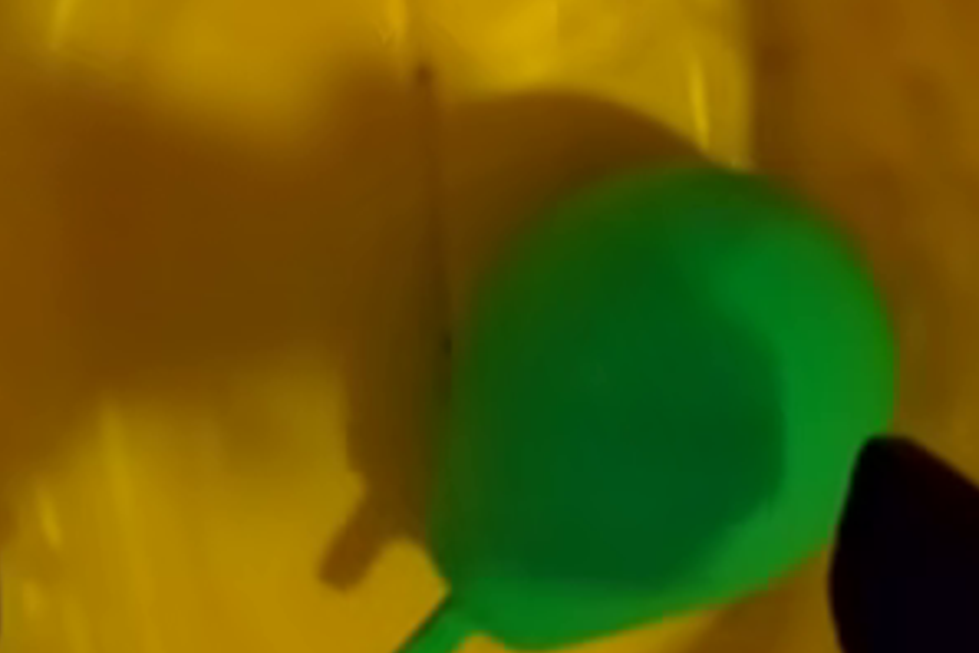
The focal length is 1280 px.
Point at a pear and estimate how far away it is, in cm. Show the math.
Position in the image: (660, 404)
Endpoints: (622, 631), (715, 169)
Span in the image = √((715 − 622)² + (631 − 169)²) = 471 px
Real span ≈ 7.3 cm
Distance from the camera = focal length × real span ÷ span in the image = 1280 × 7.3 ÷ 471 = 19.8 cm
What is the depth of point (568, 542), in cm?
18.7
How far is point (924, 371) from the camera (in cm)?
19.4
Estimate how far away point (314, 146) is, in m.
0.207
